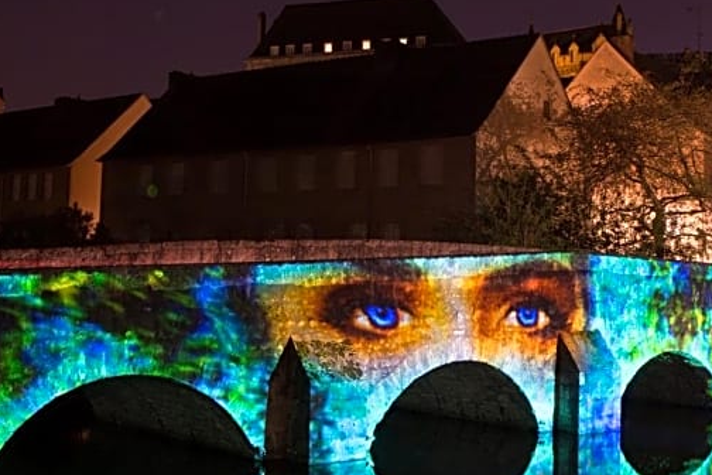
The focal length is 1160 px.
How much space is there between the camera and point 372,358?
20.0 meters

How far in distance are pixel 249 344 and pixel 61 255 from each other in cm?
821

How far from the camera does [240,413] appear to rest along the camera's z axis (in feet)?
61.7

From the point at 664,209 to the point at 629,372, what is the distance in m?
12.8

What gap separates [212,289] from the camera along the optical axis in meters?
18.2

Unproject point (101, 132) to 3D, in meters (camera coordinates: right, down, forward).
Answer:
(-10.32, -4.29, 47.17)

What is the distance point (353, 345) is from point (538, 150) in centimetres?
1874

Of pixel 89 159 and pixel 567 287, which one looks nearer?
pixel 567 287

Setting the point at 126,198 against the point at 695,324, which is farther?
the point at 126,198

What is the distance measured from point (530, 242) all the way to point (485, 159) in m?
3.65

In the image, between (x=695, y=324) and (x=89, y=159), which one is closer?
(x=695, y=324)

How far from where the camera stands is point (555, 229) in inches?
1327

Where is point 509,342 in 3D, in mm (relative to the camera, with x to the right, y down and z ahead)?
(2917, 1994, 22004)

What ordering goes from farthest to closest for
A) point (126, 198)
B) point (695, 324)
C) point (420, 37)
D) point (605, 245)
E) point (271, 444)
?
point (420, 37), point (126, 198), point (605, 245), point (695, 324), point (271, 444)

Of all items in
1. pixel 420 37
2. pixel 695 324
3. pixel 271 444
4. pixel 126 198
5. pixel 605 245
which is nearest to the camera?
pixel 271 444

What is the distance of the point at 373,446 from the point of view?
23.4 m

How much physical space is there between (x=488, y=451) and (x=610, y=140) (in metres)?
15.6

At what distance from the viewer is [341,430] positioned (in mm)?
19621

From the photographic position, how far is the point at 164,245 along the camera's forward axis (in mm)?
25901

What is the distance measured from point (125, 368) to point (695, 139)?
2433 cm

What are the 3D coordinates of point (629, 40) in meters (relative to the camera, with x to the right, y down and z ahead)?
(16.72, -12.03, 69.39)

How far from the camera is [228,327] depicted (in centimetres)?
1842

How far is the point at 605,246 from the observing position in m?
33.8
